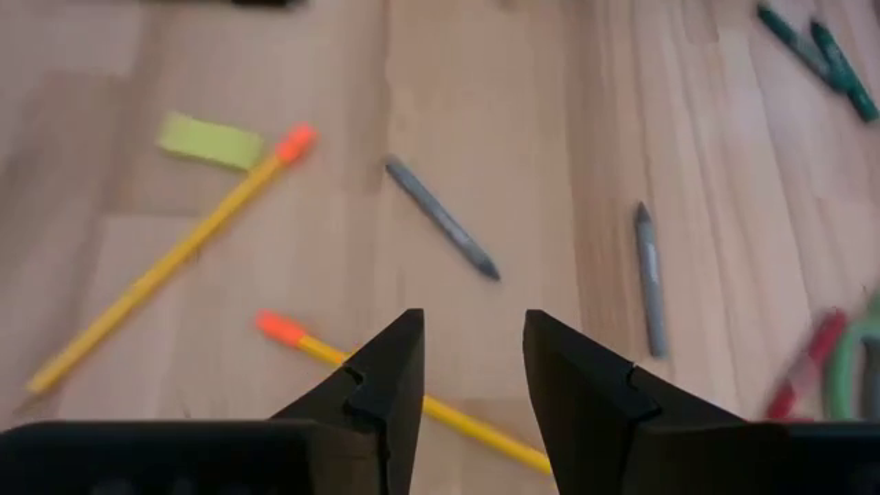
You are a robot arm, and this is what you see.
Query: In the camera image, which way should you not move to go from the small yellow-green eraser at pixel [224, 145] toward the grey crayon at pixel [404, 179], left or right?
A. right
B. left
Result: B
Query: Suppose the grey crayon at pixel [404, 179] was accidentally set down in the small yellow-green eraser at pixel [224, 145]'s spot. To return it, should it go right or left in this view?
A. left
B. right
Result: B
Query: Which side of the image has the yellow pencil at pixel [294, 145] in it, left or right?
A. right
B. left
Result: B
